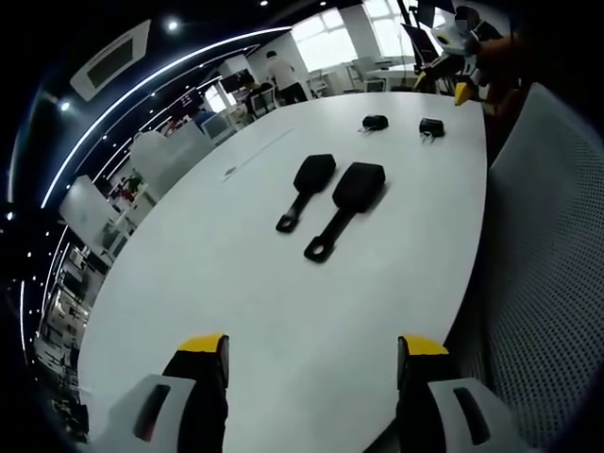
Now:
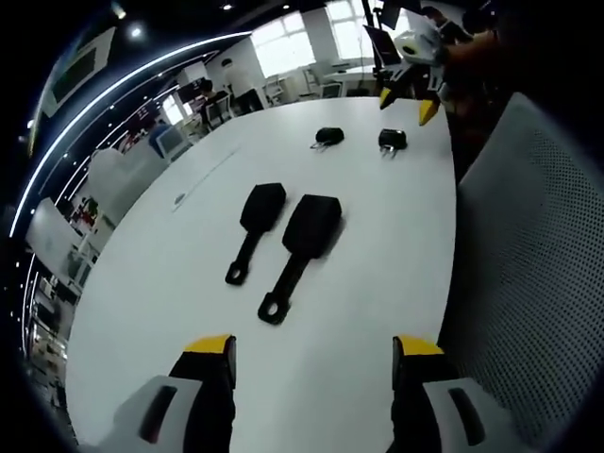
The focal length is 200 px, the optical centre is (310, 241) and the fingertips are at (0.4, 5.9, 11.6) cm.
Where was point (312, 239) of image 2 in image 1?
[358, 198]
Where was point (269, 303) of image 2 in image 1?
[316, 245]
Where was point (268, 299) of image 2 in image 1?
[315, 242]
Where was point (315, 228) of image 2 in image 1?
[362, 186]
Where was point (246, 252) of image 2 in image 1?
[297, 207]
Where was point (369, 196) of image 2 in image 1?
[409, 170]
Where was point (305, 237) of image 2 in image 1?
[352, 196]
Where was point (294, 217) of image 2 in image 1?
[344, 179]
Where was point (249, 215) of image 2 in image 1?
[302, 179]
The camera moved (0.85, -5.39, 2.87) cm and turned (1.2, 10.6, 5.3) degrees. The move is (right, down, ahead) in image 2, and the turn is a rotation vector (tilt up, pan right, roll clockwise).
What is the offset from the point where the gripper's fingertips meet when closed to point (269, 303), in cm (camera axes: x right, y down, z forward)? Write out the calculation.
Same point in image 1: (316, 245)
Lens distortion: small
Corrected for the turn = (316, 245) rotated by (-1.2, -10.6, -5.3) degrees = (279, 250)
Parallax in y = 250 - 303 = -53 px
Pixels from centre = 250 - 241 = 9 px
Depth = (focal length * move down - pixels from centre * move ahead) / parallax = (200 * (-5.39) - 9 * 2.87) / (-53) = (-1078 - 25.83) / (-53) = -1103.83 / (-53) = 20.8 cm
Right of the camera ~ -4.6 cm
Down from the camera ~ 6.8 cm
Offset = (right, down, depth) - fingertips = (-4.6, 6.8, 20.8) - (0.4, 5.9, 11.6) = (-5.0, 0.9, 9.2) cm
Between the fingers? no
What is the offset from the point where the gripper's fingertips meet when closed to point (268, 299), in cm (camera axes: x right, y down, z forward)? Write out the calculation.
Same point in image 1: (315, 242)
Lens distortion: small
Corrected for the turn = (315, 242) rotated by (-1.2, -10.6, -5.3) degrees = (278, 247)
Parallax in y = 247 - 299 = -52 px
Pixels from centre = 247 - 241 = 6 px
Depth = (focal length * move down - pixels from centre * move ahead) / parallax = (200 * (-5.39) - 6 * 2.87) / (-52) = (-1078 - 17.22) / (-52) = -1095.22 / (-52) = 21.1 cm
Right of the camera ~ -4.7 cm
Down from the camera ~ 6.5 cm
Offset = (right, down, depth) - fingertips = (-4.7, 6.5, 21.1) - (0.4, 5.9, 11.6) = (-5.1, 0.6, 9.5) cm
Between the fingers? no
